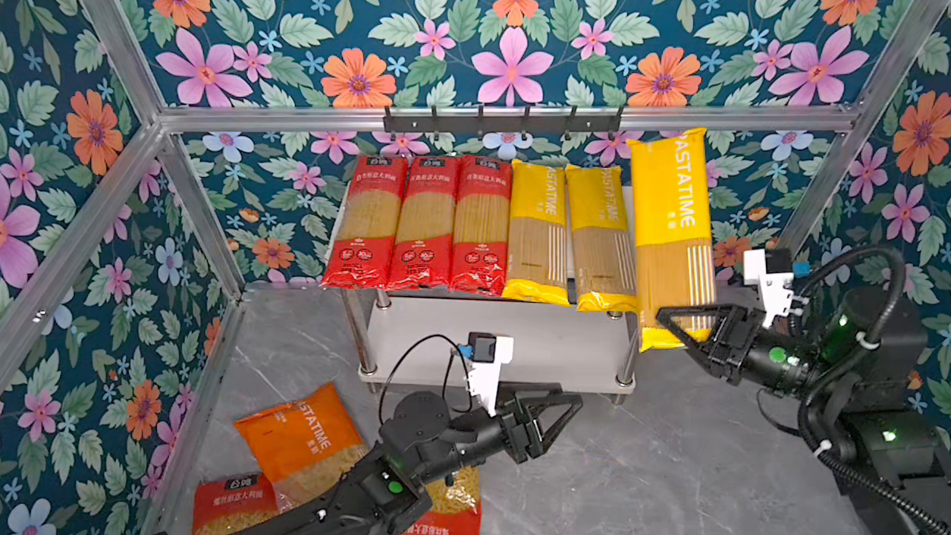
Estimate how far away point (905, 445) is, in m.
0.46
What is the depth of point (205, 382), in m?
1.14
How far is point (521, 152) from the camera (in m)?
1.02
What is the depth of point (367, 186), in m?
0.85
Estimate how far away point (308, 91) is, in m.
0.92
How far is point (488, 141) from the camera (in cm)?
100.5
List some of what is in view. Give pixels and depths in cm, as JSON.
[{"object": "black hook rail", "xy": [435, 125], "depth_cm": 93.8}]
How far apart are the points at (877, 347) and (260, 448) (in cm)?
86.3
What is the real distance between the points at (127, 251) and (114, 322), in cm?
12.1
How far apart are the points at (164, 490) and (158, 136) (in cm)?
62.0
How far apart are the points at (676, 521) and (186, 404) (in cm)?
93.2
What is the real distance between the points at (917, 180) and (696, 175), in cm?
46.5
